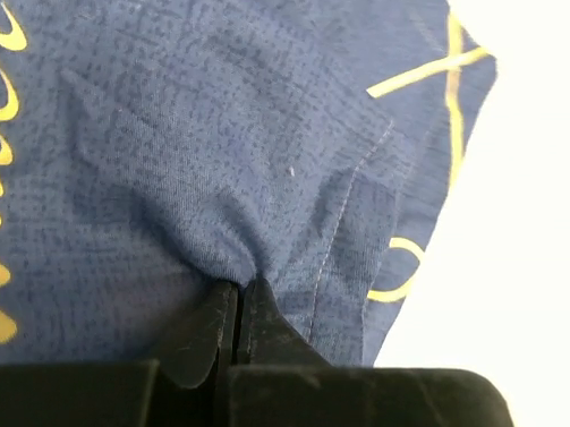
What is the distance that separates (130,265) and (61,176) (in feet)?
0.10

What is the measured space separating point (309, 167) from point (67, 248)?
82 mm

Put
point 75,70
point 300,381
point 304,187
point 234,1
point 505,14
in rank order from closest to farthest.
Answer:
point 300,381
point 75,70
point 234,1
point 304,187
point 505,14

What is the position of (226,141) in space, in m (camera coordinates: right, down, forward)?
(-0.018, -0.022, 0.133)

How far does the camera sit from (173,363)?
76 millimetres

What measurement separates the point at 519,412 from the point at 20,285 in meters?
0.28

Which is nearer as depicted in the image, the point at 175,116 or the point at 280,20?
the point at 175,116

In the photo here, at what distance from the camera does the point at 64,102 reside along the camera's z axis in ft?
0.36

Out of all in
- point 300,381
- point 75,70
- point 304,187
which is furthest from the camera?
point 304,187

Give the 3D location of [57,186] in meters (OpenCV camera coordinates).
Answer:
(-0.058, -0.007, 0.110)

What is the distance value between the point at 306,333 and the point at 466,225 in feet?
0.36

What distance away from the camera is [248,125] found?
139 millimetres

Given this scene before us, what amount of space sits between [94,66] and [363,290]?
11.7 cm

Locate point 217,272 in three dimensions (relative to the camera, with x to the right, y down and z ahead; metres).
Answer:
(-0.020, 0.017, 0.129)

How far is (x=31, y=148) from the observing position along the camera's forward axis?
107mm

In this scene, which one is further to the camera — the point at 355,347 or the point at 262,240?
the point at 355,347

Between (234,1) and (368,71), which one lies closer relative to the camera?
(234,1)

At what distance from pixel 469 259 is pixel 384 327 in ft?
0.22

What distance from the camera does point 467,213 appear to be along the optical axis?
0.713ft

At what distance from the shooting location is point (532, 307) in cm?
25.8

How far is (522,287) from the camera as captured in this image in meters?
0.25

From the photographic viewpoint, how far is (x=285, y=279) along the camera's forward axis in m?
0.15

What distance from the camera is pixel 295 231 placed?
151 mm
